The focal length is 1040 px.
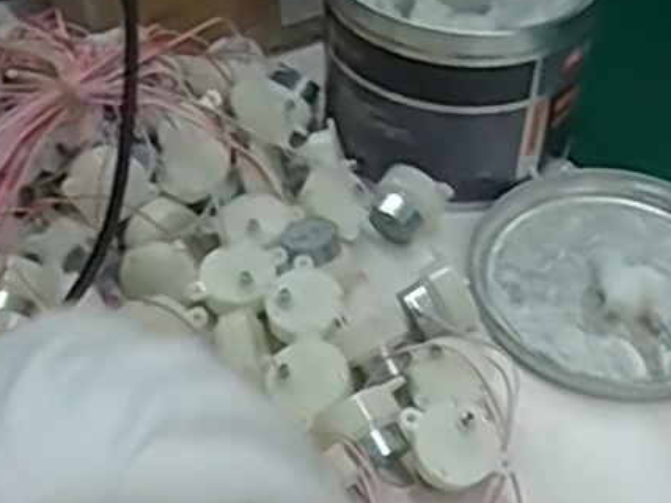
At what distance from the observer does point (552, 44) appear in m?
0.443

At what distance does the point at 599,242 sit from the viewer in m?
0.483

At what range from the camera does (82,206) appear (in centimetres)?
43.1

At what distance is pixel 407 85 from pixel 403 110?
15 mm

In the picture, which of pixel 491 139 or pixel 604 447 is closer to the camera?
pixel 604 447

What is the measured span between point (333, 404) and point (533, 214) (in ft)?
0.530

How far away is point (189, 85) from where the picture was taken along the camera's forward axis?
18.91 inches

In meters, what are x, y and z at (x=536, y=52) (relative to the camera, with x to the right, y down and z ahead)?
(0.087, -0.086, 0.443)

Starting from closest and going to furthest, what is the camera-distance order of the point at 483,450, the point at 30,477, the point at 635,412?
the point at 30,477 → the point at 483,450 → the point at 635,412

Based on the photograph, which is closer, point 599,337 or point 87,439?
point 87,439

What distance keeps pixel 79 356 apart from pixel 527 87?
270 millimetres

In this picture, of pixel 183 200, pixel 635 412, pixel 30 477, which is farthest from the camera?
pixel 183 200

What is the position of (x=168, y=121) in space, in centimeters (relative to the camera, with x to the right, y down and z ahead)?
(-7.5, -5.8, 47.2)

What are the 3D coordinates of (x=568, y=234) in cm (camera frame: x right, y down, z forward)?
(11.1, -0.8, 48.8)

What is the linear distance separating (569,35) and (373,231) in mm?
123

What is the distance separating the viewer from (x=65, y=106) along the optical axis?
1.441ft

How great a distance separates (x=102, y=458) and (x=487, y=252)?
0.285 m

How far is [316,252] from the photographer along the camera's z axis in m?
0.445

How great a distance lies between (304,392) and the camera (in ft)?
1.290

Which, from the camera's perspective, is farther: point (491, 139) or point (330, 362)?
point (491, 139)

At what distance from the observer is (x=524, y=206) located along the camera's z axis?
495 mm

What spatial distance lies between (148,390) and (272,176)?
24.9 centimetres

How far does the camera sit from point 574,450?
0.403m
